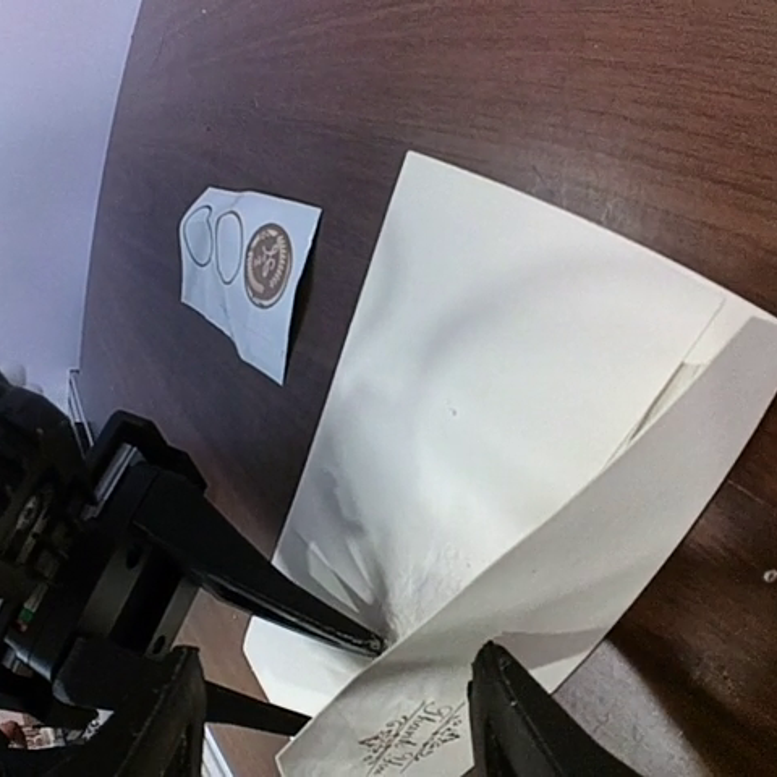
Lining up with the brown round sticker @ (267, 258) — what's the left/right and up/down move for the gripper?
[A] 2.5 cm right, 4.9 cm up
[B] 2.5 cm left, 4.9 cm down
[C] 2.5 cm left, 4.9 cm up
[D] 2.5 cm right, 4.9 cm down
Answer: C
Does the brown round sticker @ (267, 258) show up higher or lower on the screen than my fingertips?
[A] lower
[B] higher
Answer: B
